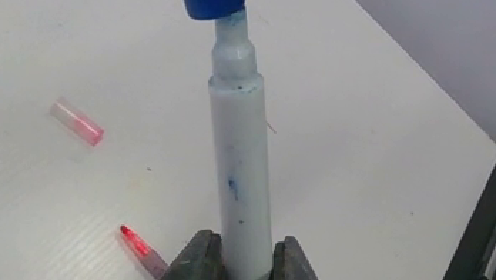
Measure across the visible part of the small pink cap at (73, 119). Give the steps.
Physical span ≈ 4.0 cm
Endpoints: (54, 104), (100, 140)
Span in the image = √((100 − 54)² + (140 − 104)²) = 58 px
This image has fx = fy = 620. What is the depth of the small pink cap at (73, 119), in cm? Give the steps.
Depth = focal length × physical span / span in the image = 620 × 4.0 / 58 = 42.8 cm
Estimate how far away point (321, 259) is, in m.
0.498
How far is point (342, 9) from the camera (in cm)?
74.5
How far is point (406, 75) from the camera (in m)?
0.744
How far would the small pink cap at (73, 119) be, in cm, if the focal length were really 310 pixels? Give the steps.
Depth = focal length × physical span / span in the image = 310 × 4.0 / 58 = 21.4 cm
